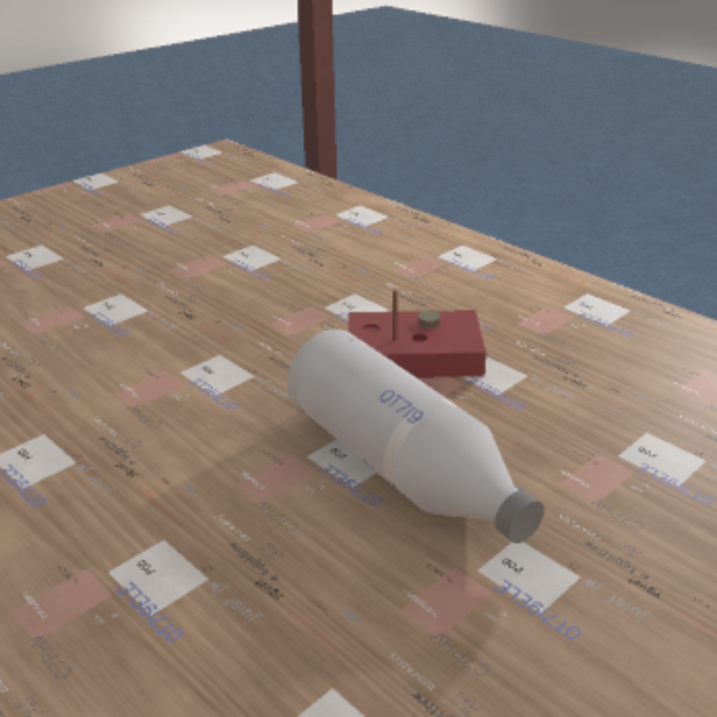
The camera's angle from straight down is 58°.
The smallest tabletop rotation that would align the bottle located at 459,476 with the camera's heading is 36°.
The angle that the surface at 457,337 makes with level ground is 0°.
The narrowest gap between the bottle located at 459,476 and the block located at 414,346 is 21 millimetres.
